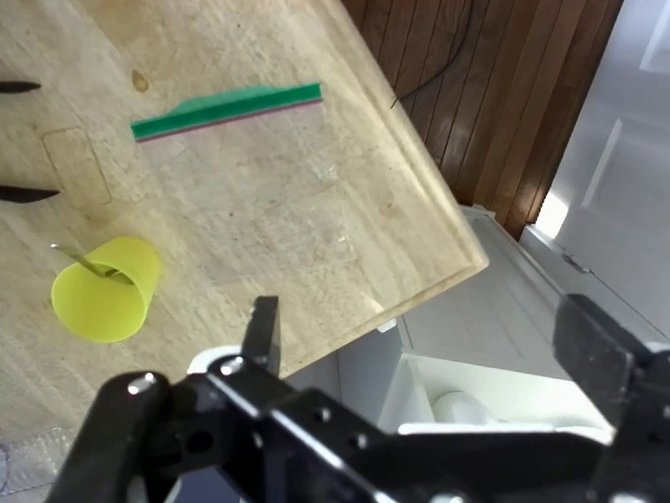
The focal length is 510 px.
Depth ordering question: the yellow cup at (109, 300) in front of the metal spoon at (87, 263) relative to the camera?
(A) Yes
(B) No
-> B
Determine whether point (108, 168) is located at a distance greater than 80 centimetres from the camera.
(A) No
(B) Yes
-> A
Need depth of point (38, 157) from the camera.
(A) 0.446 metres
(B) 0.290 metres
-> A
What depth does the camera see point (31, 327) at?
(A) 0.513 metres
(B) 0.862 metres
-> A
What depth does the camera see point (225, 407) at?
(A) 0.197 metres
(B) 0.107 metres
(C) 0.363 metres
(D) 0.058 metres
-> B
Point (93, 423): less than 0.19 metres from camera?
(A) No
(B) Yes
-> B
